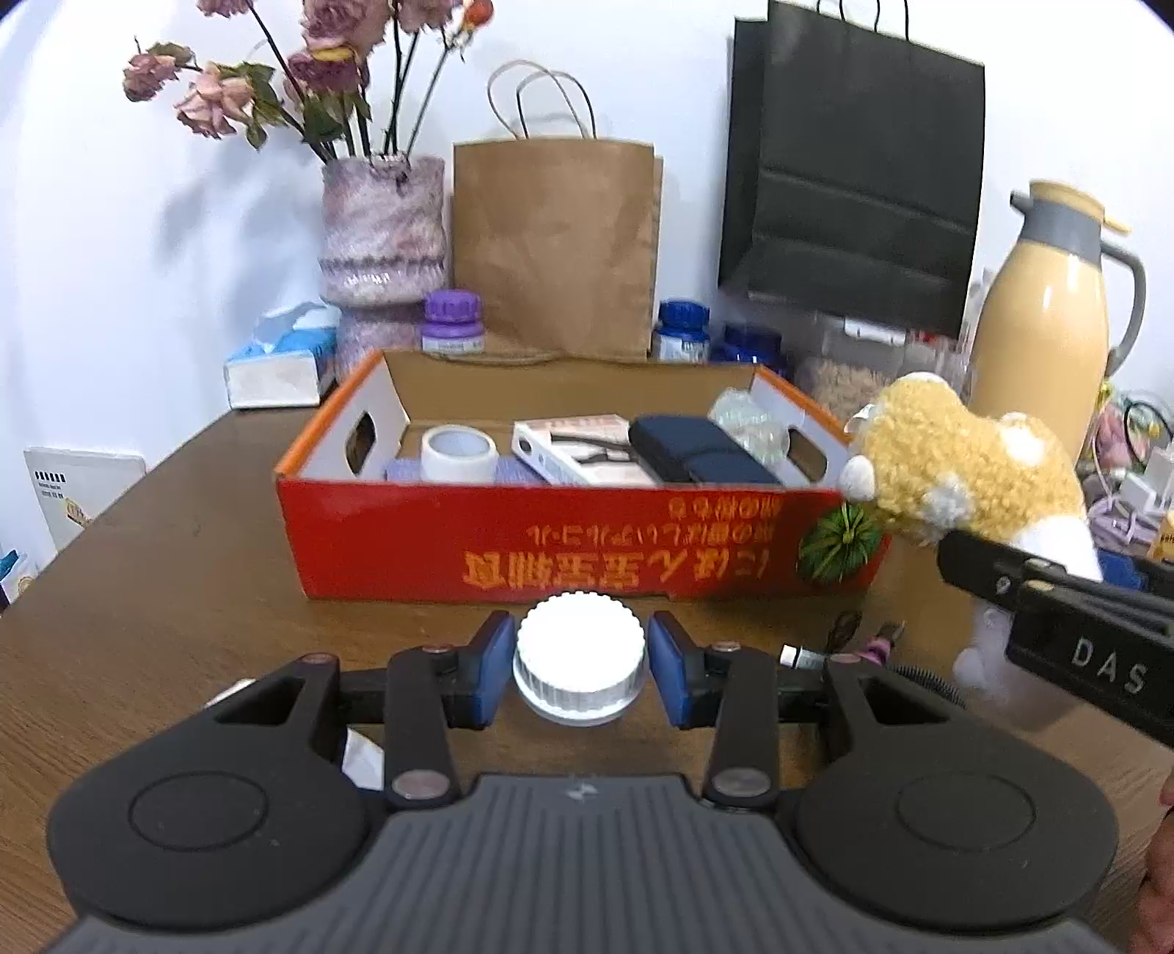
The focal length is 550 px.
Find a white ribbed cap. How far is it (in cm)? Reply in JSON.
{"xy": [579, 652], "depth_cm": 13.7}
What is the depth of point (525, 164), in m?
0.46
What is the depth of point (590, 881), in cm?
4.4
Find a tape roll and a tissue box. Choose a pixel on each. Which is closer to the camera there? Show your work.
Tape roll: pixel (459, 453), depth ≈ 36.9 cm
Tissue box: pixel (282, 357), depth ≈ 45.9 cm
Depths: 36.9 < 45.9
Answer: tape roll
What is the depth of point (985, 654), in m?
0.13
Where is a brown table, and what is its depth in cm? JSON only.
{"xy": [183, 543], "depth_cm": 28.0}
